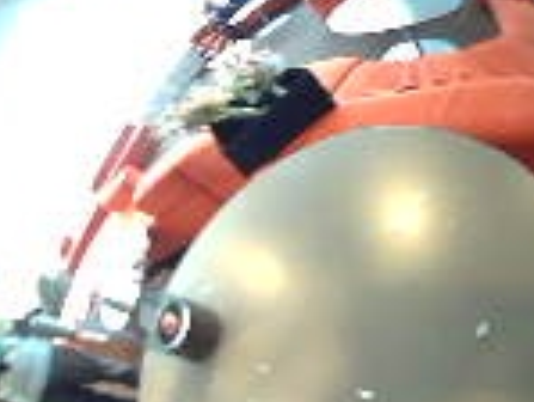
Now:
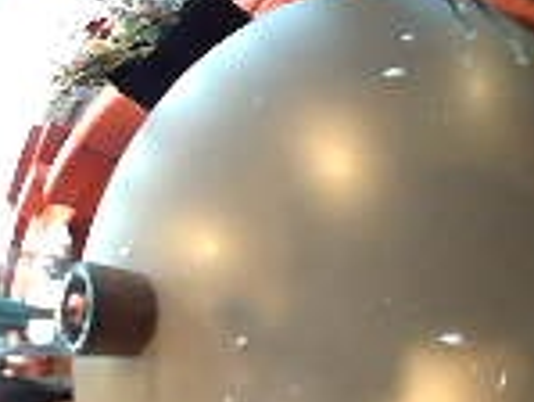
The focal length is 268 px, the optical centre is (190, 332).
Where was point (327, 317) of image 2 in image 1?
[312, 370]
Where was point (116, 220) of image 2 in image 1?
[203, 266]
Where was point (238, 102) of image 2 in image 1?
[303, 215]
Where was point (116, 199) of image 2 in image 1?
[206, 249]
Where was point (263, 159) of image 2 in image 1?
[306, 267]
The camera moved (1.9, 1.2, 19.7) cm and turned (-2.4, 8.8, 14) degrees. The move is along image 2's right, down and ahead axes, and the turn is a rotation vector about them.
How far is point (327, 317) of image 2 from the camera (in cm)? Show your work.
In image 1: (312, 370)
Lens distortion: too large to triangulate
Depth ≈ 19.0 cm
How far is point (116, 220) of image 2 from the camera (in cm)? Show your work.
In image 1: (203, 266)
Lens distortion: too large to triangulate
Depth ≈ 43.2 cm
